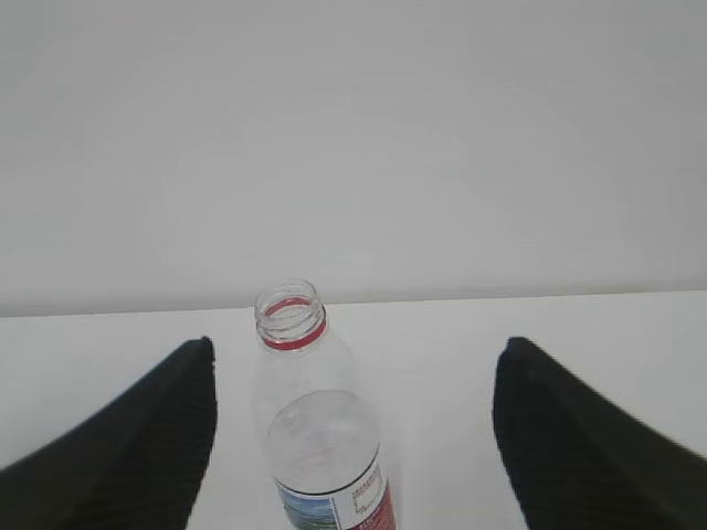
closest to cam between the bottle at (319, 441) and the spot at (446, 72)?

The bottle at (319, 441)

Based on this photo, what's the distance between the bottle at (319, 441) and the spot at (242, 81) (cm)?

About 29.0 cm

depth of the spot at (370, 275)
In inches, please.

About 21.8 in

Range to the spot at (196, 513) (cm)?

About 39.4 cm

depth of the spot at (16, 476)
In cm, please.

About 6.8 cm

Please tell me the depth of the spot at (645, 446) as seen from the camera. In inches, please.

About 2.9 in

